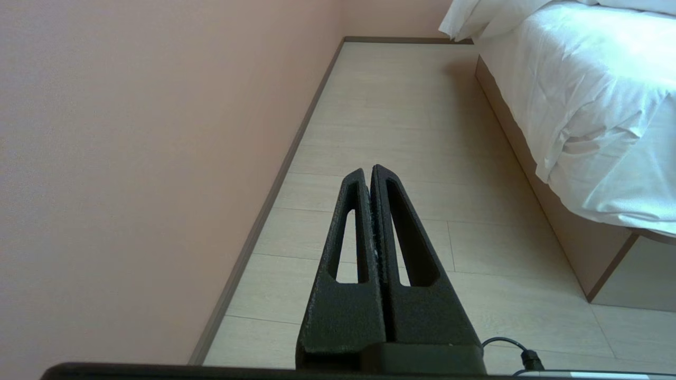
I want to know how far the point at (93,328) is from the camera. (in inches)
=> 17.4 in
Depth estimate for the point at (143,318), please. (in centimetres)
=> 53.7 cm
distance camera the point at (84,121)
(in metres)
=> 0.409 m
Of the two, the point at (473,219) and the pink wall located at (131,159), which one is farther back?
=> The point at (473,219)
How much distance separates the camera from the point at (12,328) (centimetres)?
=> 34.3 cm
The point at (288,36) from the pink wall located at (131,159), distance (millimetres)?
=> 902 mm
